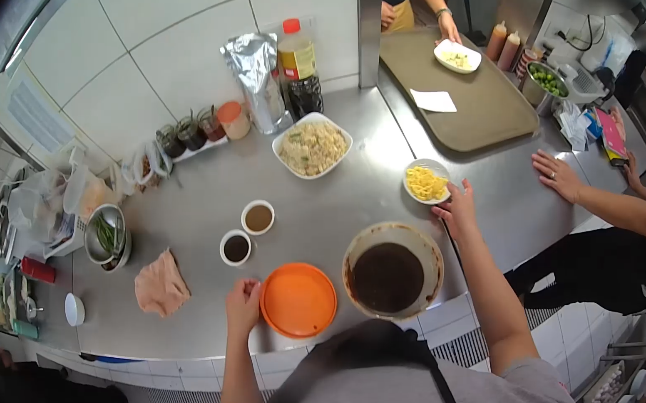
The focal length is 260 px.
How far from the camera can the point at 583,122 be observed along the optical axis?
0.48 m

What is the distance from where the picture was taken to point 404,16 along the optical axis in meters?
0.79

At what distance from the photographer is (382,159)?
56.7 cm

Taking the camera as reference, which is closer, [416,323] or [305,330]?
[305,330]

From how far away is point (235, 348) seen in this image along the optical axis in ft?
1.16

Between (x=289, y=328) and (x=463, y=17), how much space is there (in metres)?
2.24

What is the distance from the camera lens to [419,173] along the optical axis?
525 mm

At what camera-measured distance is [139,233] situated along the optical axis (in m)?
0.64

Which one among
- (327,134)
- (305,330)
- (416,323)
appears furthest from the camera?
(416,323)

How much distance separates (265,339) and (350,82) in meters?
0.68

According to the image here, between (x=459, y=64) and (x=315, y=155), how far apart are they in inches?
24.24

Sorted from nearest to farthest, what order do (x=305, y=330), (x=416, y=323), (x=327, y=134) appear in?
(x=305, y=330), (x=327, y=134), (x=416, y=323)

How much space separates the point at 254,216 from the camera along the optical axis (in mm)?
526

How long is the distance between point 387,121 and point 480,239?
391mm

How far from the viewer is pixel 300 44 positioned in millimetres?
488

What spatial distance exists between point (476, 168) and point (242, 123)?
0.60m

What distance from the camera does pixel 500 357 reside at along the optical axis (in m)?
0.25

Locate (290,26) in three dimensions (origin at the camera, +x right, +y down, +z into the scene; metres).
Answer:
(-0.076, -0.348, 0.423)

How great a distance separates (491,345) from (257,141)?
683 millimetres

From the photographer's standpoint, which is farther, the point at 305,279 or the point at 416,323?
the point at 416,323

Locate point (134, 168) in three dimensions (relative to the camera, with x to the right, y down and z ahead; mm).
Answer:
(-545, -93, 585)

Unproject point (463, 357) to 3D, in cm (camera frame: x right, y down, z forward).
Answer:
(73.7, 86.5, 104.8)
